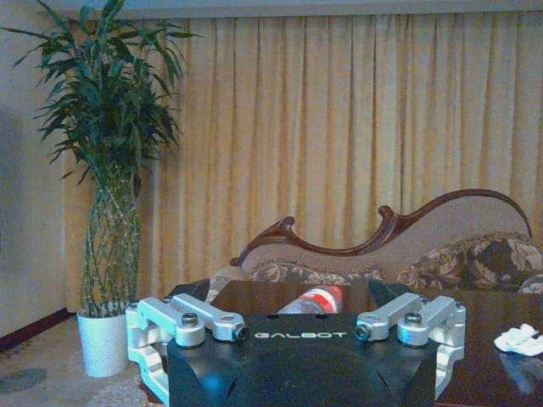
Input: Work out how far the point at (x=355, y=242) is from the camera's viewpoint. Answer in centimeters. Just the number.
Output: 244.7
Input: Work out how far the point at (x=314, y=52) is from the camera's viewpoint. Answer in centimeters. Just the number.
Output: 246.6
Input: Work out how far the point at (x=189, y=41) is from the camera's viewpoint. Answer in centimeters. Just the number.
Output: 251.7
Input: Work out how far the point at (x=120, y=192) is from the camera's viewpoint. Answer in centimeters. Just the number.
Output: 192.7
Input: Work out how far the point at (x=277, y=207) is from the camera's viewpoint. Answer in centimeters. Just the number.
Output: 251.2
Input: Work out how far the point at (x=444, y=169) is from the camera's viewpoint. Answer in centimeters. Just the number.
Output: 244.3
